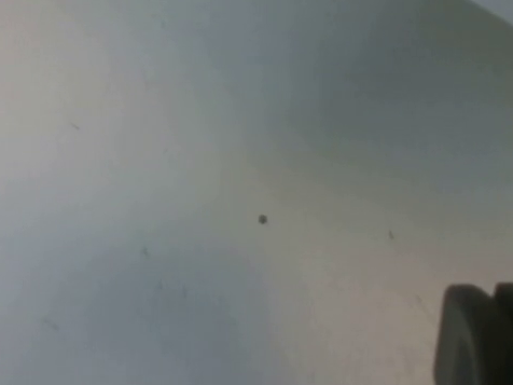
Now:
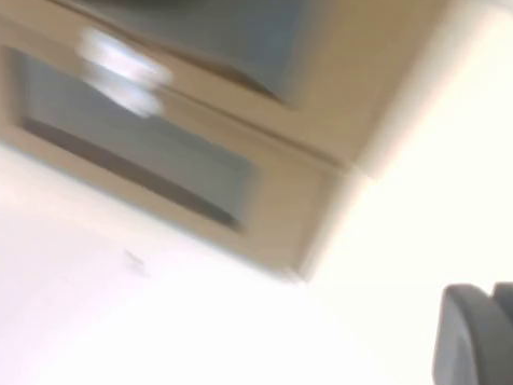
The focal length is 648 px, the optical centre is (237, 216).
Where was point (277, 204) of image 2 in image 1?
out of view
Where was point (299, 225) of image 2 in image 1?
out of view
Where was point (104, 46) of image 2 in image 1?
out of view
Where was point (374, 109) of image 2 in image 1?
out of view
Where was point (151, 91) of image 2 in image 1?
out of view
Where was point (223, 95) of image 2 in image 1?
out of view
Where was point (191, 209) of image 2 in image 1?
out of view
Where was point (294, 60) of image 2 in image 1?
out of view
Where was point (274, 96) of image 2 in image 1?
out of view
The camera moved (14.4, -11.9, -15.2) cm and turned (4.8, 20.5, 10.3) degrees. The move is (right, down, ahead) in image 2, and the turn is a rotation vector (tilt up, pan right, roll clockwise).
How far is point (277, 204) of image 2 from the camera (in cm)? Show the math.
Same point in image 1: out of view, so can't triangulate
Estimated depth ≈ 40.1 cm
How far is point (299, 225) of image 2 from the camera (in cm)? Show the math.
Same point in image 1: out of view, so can't triangulate
Estimated depth ≈ 41.0 cm
